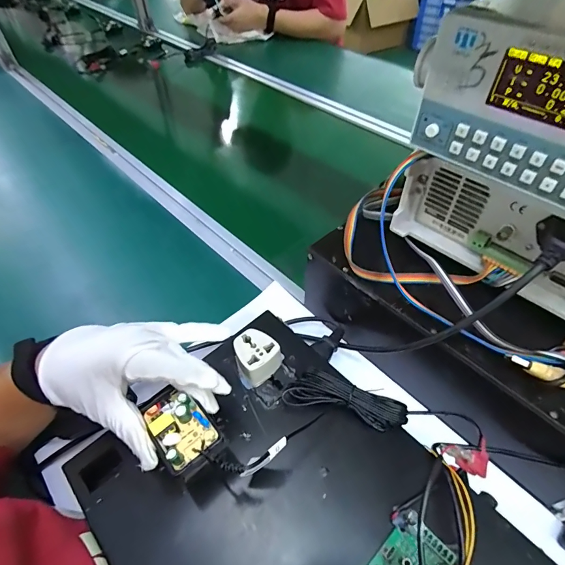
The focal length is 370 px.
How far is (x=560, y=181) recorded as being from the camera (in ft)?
0.755

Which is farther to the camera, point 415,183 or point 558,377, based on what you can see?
point 415,183

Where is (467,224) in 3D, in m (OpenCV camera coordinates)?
(0.171, -0.053, 0.340)

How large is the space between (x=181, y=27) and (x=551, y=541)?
1.682 metres

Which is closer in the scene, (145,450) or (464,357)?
(145,450)

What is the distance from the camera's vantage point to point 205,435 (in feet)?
0.858

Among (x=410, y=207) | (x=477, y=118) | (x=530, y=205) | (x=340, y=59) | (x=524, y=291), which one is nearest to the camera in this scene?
(x=477, y=118)

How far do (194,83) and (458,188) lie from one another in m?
1.152

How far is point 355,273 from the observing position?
361mm

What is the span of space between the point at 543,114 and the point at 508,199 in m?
0.088

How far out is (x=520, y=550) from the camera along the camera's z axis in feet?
0.849

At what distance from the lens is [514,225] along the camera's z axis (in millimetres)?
308

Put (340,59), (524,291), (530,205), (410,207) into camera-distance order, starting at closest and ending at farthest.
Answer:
(530,205) → (524,291) → (410,207) → (340,59)

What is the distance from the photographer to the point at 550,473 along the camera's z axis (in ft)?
0.954

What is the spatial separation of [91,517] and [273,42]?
132.9 cm

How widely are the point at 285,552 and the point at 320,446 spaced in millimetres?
80

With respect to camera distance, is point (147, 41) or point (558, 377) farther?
point (147, 41)

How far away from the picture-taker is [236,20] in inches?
44.60

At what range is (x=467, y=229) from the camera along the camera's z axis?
1.125 ft

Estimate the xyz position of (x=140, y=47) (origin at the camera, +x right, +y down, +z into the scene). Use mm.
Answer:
(-460, -760, 1192)

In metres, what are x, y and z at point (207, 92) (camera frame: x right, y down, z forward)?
(-0.263, -0.668, 1.297)

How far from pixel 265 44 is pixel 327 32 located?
8.07 inches

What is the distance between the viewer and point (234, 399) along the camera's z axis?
33.9cm
